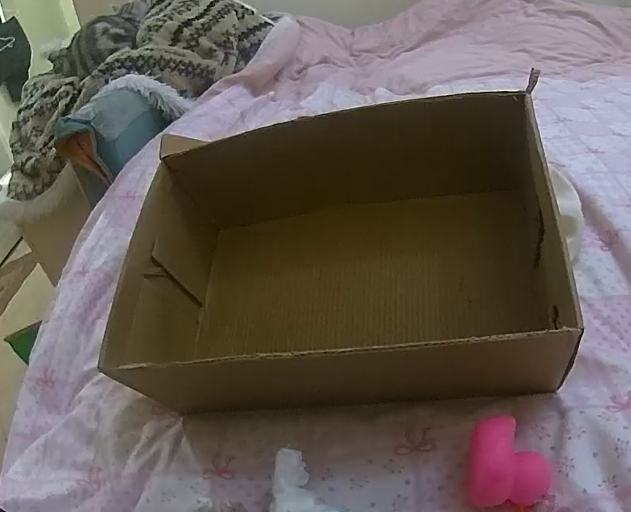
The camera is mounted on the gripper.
point-to-point distance the open cardboard box located at (344, 279)–point (423, 283):
6.3 centimetres.
depth to the open cardboard box located at (344, 279):
37.7 centimetres.
camera depth of point (476, 60):
111.7 centimetres.
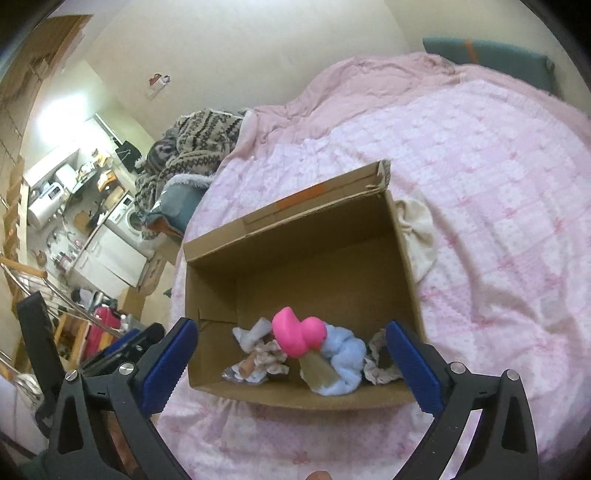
point-to-point distance the patterned fleece blanket located at (195, 148)–the open cardboard box located at (295, 236):
77.9 centimetres.
depth to the patterned fleece blanket located at (195, 148):
78.6 centimetres.
camera depth of the cream cloth located at (419, 236):
28.7 centimetres.
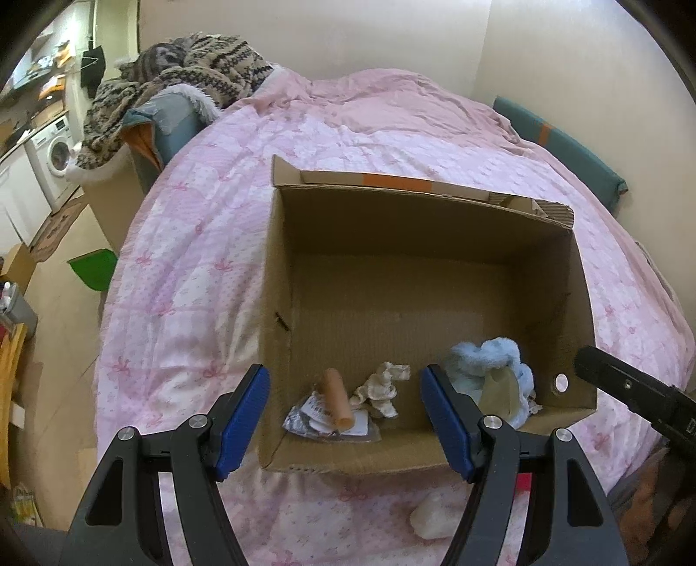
point-to-point distance the pink quilted bed located at (187, 244)–point (520, 386):
39.6 centimetres.
depth to the pink quilted bed located at (187, 244):
30.1 centimetres.
camera depth of point (520, 386):
17.9 centimetres.
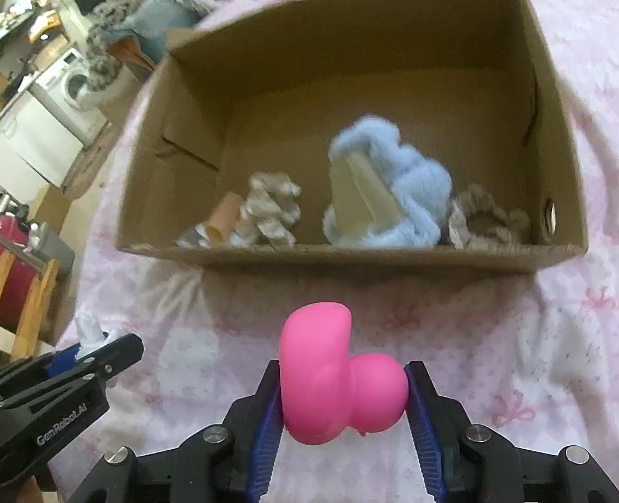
point-to-point distance the light blue fluffy toy located at (405, 189)–the pink rubbery toy located at (334, 377):
11.5 centimetres.
depth to the brown scrunchie located at (488, 224):
20.7 centimetres.
camera depth of point (474, 164):
22.1 centimetres.
